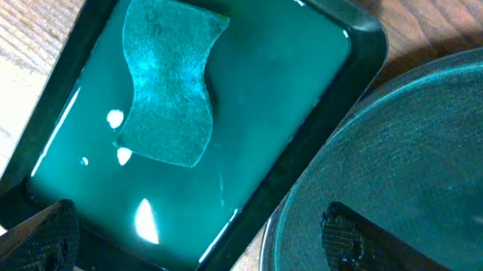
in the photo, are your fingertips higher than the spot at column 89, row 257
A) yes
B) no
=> A) yes
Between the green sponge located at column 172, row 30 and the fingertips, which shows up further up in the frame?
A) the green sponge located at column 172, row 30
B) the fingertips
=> A) the green sponge located at column 172, row 30
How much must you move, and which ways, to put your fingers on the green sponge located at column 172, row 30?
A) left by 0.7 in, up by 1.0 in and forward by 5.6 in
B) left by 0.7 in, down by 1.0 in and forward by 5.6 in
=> A) left by 0.7 in, up by 1.0 in and forward by 5.6 in
